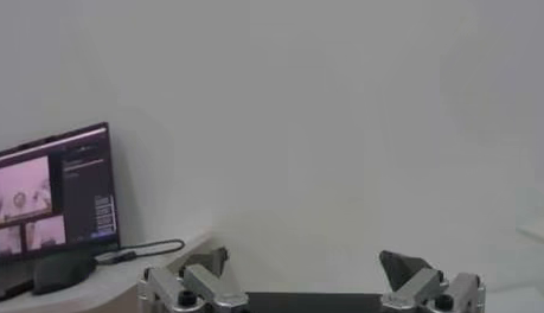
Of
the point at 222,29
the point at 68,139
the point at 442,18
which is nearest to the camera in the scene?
the point at 442,18

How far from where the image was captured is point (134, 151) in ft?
2.746

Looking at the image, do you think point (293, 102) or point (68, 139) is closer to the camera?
point (293, 102)

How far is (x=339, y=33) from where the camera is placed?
28.28 inches

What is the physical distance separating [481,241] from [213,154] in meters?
0.520

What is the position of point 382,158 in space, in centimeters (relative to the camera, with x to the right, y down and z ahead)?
(20.1, 0.3, 70.1)

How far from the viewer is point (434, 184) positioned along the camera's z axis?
677 mm

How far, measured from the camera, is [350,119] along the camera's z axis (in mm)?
716

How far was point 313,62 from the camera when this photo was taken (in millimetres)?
732

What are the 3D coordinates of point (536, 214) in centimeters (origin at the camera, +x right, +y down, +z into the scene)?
(44.4, 9.6, 62.9)

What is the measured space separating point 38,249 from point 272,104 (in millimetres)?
577

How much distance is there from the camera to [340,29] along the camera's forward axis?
0.718m

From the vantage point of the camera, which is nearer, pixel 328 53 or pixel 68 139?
pixel 328 53

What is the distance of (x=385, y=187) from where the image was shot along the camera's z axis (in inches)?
27.56

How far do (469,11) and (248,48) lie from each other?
0.405 metres

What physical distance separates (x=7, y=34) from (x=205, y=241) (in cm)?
66.5

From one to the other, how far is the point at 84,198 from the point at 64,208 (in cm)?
5.3

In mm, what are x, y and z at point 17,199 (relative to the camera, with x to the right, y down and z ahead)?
(-556, 95, 871)

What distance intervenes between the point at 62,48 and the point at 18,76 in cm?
13.3

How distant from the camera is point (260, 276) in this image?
2.513 feet

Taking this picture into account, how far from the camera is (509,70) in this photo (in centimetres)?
64.1

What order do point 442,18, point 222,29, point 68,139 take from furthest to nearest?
1. point 68,139
2. point 222,29
3. point 442,18
